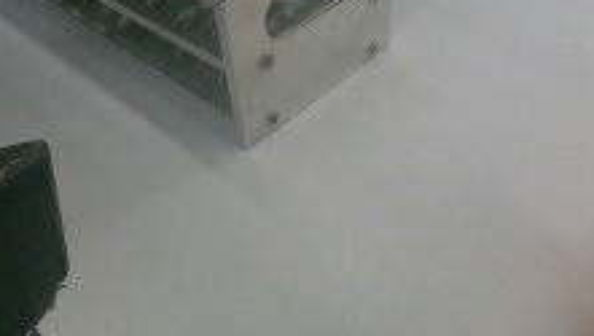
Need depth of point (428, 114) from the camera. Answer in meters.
0.267
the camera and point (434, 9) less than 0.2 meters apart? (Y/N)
N
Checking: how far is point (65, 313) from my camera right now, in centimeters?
20.7
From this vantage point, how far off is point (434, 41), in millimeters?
307
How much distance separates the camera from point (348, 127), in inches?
10.4
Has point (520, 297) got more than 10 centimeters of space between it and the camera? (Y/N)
Y
